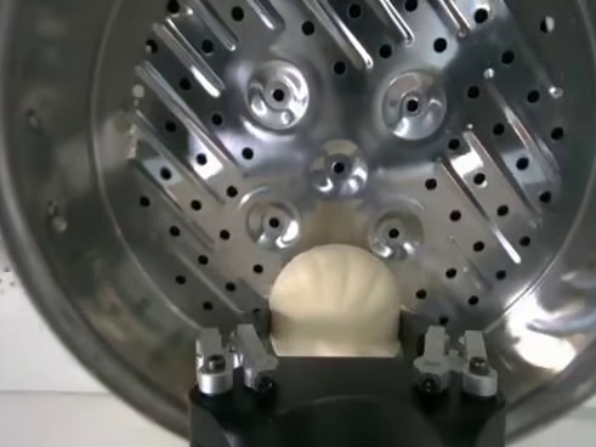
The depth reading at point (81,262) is 204 mm.
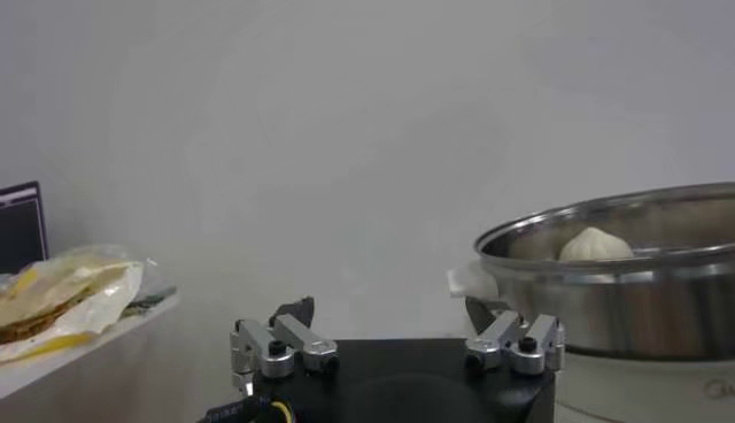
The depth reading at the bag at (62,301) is 506 mm.
